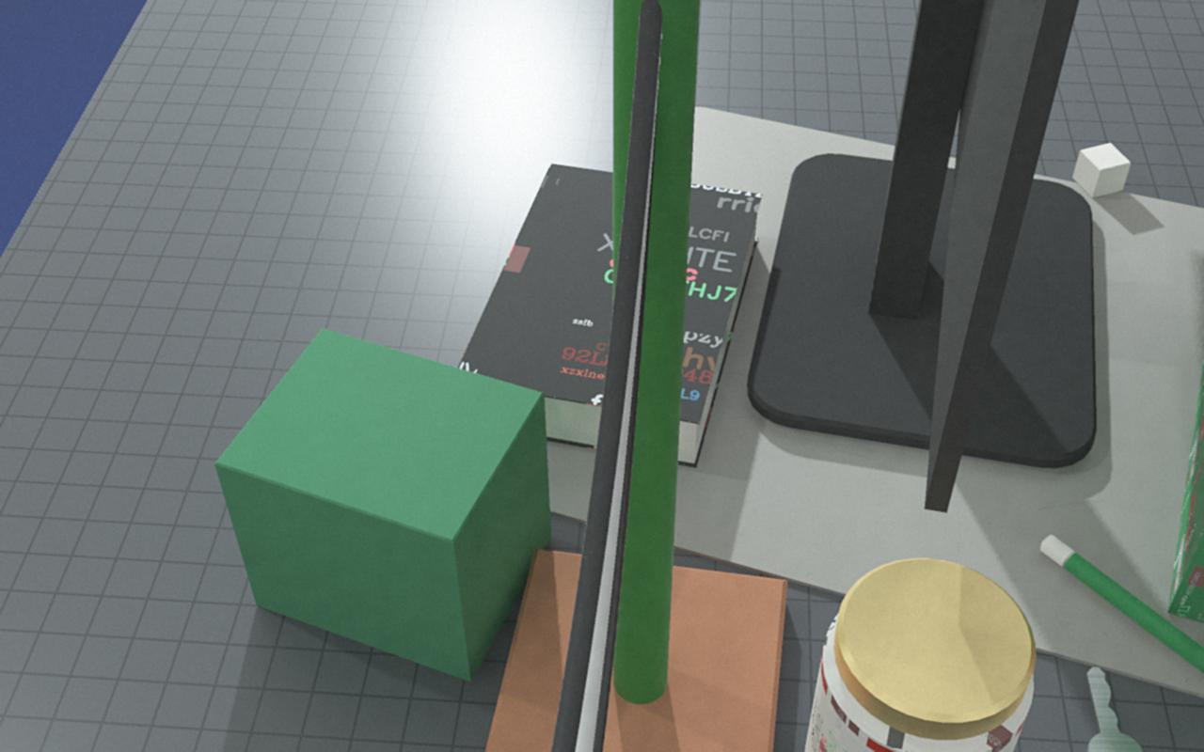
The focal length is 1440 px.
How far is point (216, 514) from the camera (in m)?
0.674
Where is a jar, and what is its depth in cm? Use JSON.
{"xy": [924, 665], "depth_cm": 48.0}
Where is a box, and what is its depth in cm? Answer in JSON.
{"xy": [391, 499], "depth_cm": 55.6}
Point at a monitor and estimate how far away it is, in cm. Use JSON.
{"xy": [887, 324], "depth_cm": 74.5}
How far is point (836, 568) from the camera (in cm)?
64.8
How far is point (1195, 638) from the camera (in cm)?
62.0
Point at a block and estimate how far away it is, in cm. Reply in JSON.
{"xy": [1101, 170], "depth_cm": 82.0}
